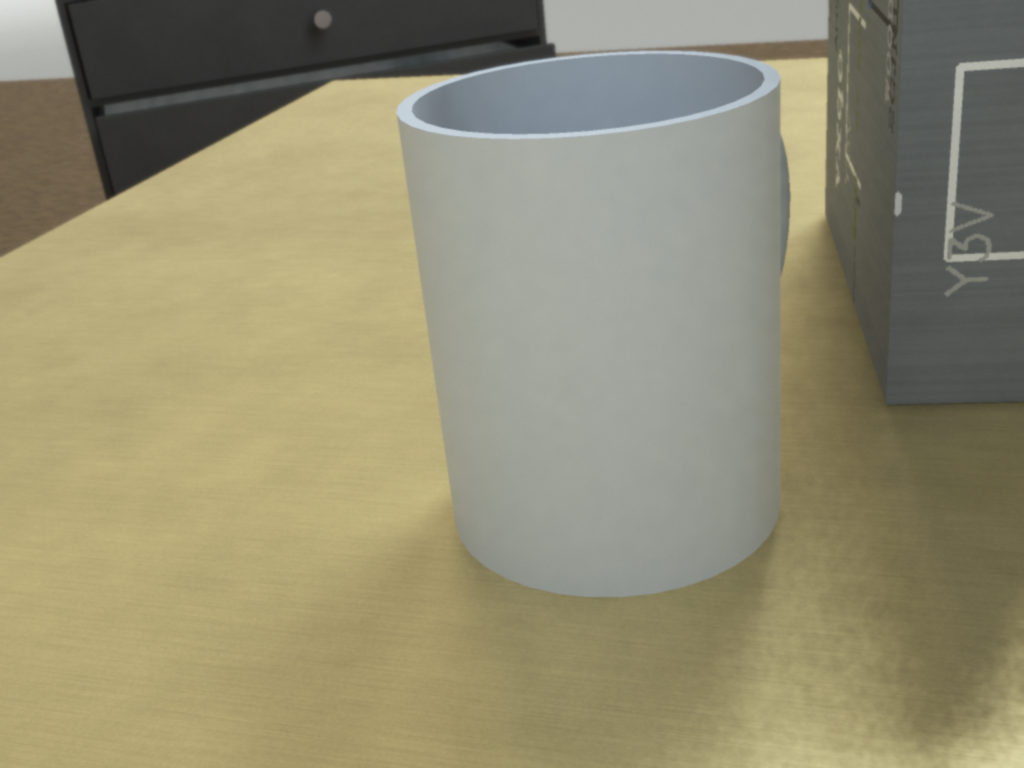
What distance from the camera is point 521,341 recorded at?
0.220 metres

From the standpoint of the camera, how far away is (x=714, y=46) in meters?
4.525

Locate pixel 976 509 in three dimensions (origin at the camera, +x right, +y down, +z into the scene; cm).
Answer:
(10.3, 2.8, 25.6)

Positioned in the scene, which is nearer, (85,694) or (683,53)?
(85,694)

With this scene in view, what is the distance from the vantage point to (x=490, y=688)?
0.718 ft

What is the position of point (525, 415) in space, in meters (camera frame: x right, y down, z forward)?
(0.003, 0.006, 0.227)

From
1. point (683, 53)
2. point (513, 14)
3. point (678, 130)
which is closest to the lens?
point (678, 130)

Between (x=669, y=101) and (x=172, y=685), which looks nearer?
(x=172, y=685)

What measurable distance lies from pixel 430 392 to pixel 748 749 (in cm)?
16.5

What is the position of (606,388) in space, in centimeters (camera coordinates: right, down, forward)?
(1.8, 0.1, 21.9)

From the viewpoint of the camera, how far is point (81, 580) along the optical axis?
0.267 meters

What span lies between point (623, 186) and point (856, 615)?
0.317ft

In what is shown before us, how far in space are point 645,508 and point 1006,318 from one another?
0.119m

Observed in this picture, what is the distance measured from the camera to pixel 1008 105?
26.5 cm

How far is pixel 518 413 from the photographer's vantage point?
228mm

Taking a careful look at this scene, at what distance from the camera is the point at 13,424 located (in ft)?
1.139

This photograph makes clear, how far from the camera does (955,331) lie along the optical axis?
11.44 inches

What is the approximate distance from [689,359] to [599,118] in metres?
0.077

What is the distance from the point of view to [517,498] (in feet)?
0.779

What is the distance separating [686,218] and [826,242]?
0.226 metres

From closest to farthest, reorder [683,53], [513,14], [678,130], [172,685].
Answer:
[678,130], [172,685], [683,53], [513,14]

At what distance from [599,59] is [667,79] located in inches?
0.65
